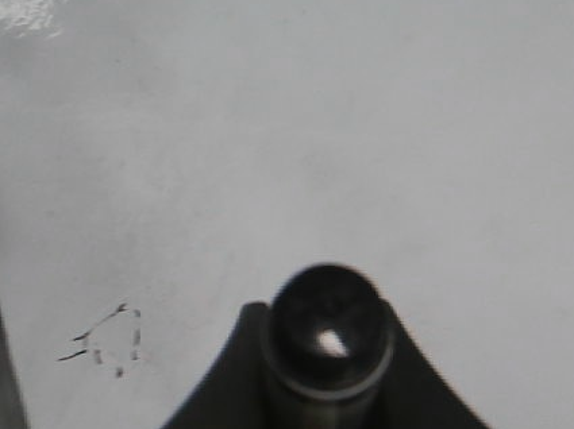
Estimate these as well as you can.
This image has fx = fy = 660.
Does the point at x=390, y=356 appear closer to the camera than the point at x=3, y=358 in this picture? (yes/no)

yes

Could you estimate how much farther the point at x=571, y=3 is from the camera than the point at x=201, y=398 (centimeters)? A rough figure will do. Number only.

24

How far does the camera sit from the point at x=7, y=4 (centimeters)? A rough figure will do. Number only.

48

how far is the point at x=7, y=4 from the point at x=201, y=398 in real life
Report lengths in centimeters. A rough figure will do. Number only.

47

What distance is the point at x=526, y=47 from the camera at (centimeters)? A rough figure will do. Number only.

32

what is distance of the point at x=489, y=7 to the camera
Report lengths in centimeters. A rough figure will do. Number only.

34

